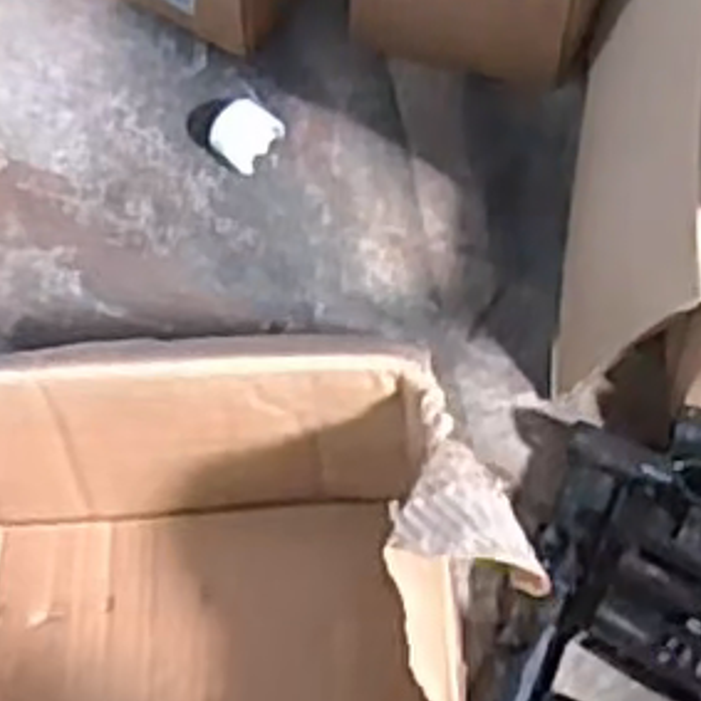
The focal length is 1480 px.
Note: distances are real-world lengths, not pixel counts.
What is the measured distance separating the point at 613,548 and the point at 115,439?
23.3 cm

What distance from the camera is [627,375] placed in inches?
29.09

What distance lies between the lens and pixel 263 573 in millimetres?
698

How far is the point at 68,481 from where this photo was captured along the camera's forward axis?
686mm

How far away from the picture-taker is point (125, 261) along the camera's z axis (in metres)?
0.799

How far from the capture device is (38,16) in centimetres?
87.8

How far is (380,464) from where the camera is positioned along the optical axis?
0.686m

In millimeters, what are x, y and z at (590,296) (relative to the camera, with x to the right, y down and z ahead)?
(122, -28, 746)

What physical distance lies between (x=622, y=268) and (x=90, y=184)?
30.1 centimetres

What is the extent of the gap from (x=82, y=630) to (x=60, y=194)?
0.248 meters

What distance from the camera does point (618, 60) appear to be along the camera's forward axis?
776mm

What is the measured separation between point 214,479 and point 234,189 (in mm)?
194

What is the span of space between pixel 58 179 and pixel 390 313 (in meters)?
0.202

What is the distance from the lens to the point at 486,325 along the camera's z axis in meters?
0.772

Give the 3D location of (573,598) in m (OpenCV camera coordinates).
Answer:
(0.102, 0.112, 0.682)

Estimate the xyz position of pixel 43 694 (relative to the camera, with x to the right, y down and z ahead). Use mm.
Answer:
(-135, 150, 682)

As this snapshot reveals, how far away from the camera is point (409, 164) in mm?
820

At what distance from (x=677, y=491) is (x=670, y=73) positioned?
201 mm
